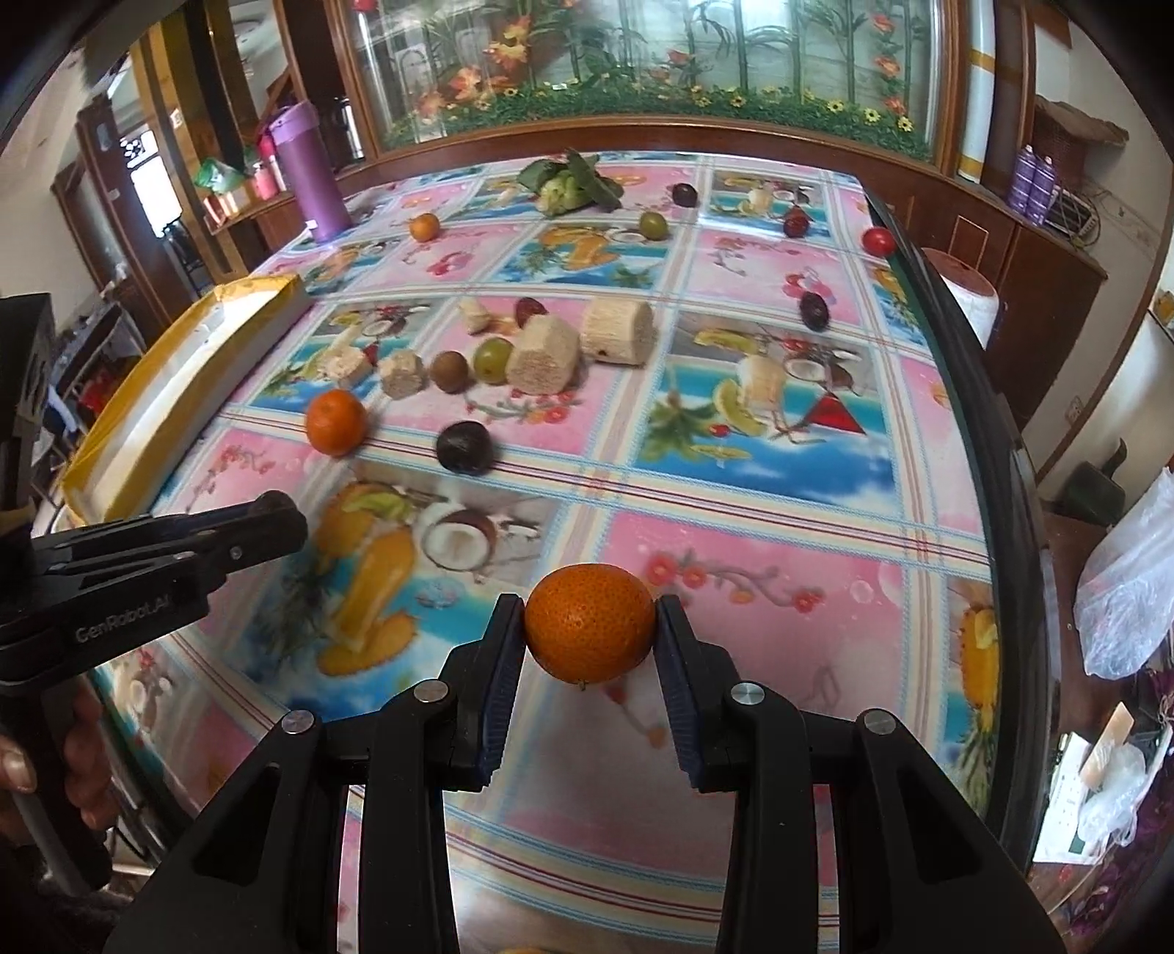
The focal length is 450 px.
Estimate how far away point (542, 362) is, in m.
0.21
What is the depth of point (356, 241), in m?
0.45
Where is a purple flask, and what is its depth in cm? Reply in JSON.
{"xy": [303, 170], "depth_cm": 40.3}
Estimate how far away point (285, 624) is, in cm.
16.1
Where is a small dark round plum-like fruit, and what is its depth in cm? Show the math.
Position in the image: (462, 445)
Opposite edges: (459, 422), (469, 474)
Size in the image = √((469 − 459)² + (474 − 422)²) = 53 px
True size ≈ 2.4 cm
Depth = focal length × true size ÷ size in the image = 450 × 2.4 ÷ 53 = 20.4 cm
